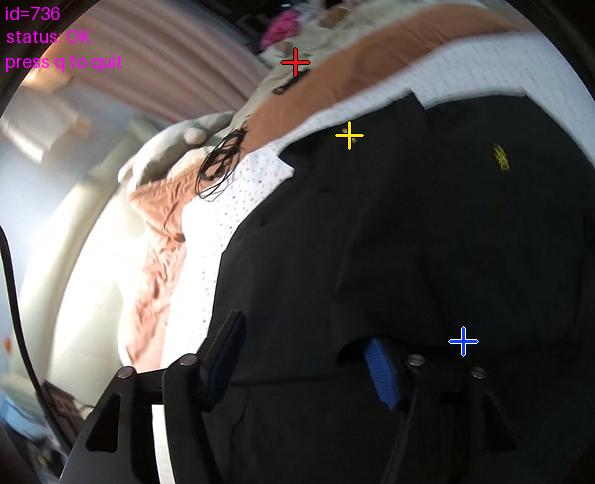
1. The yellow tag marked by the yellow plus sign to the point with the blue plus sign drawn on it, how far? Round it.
approximately 0.31 m
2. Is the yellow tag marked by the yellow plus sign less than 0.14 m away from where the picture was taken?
no
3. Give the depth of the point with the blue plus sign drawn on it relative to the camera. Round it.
approximately 0.11 m
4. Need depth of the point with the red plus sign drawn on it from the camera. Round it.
approximately 0.65 m
